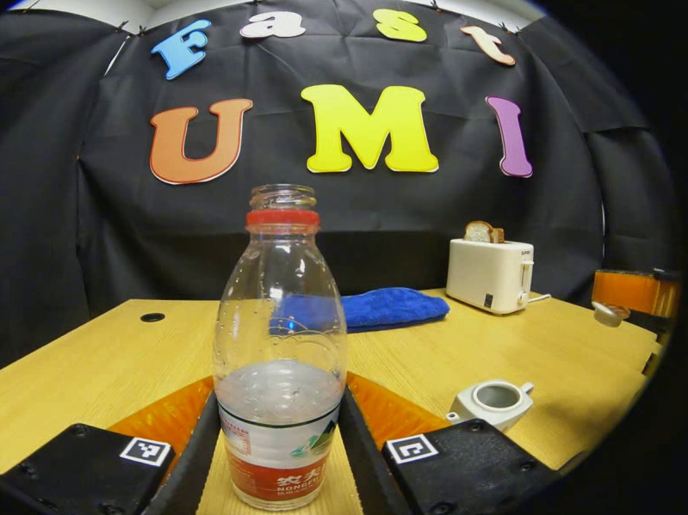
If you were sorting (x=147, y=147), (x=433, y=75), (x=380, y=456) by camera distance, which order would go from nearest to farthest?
(x=380, y=456)
(x=147, y=147)
(x=433, y=75)

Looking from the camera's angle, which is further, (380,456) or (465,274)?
(465,274)

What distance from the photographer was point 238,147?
1.899ft

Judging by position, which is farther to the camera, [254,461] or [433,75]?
[433,75]

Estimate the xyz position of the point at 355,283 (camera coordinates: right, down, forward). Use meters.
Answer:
(0.028, 0.070, 0.650)

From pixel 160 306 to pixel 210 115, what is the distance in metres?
0.567

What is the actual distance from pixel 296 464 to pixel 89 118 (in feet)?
3.233

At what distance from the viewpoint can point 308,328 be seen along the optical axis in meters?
0.093

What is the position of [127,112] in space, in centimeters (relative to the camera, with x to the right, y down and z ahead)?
(-58.8, -49.7, 49.0)

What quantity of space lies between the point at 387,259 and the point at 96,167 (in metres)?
0.825

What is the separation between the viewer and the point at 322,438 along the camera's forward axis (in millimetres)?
94

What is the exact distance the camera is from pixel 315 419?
9.0 centimetres

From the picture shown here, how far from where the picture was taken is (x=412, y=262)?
2.194ft

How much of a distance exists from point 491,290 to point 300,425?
0.523m

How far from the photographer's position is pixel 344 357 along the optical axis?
4.16 inches

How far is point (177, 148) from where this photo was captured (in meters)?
0.546

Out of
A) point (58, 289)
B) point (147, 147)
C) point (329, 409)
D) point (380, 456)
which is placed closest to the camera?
point (380, 456)

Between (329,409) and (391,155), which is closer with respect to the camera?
(329,409)

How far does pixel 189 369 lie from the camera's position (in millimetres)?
267

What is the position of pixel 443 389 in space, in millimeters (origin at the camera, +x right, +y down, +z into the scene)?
(120, 162, 259)

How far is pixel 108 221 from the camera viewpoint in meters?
0.511

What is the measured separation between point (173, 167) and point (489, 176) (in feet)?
2.774

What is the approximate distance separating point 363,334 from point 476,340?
0.621 ft
